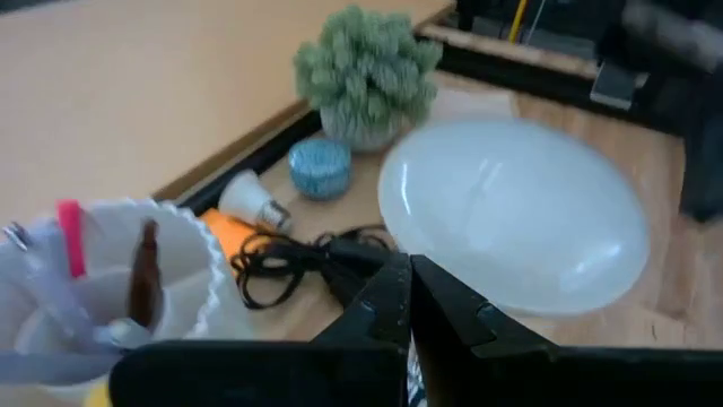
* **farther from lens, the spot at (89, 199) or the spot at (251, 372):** The spot at (89, 199).
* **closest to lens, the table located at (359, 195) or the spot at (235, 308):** The spot at (235, 308).
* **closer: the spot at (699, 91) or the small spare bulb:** The spot at (699, 91).
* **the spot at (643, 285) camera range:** 11.9 in.
